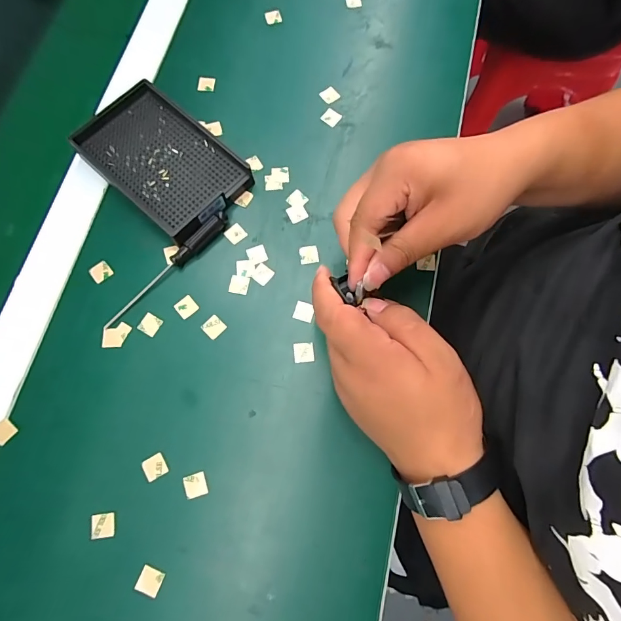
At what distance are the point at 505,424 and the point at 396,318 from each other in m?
0.106

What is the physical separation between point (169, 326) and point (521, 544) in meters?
0.282

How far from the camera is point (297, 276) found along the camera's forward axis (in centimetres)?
32.2

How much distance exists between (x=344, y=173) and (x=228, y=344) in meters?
0.183

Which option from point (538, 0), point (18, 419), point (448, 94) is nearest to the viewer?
point (18, 419)

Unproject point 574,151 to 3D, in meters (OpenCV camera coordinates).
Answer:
(0.172, -0.104, 0.251)

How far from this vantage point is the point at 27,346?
1.003 feet

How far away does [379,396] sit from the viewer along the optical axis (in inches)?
8.96

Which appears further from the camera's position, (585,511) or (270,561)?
(270,561)

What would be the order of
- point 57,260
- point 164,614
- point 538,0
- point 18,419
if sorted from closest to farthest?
point 164,614
point 18,419
point 57,260
point 538,0

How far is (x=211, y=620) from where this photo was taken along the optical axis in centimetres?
25.5

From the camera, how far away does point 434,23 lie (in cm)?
39.3

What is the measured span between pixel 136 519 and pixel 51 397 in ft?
0.370

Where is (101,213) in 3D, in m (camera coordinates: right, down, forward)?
(-0.183, -0.085, 0.336)

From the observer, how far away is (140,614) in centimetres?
25.8

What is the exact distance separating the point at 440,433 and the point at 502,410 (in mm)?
65

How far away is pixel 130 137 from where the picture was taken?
341mm

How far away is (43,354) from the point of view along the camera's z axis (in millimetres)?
303

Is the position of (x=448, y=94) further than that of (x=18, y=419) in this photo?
Yes

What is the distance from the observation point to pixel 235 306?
315 mm

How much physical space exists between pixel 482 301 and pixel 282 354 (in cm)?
17.0

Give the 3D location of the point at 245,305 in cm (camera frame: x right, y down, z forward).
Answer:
(-5.3, -0.4, 31.5)

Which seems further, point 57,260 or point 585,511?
point 57,260
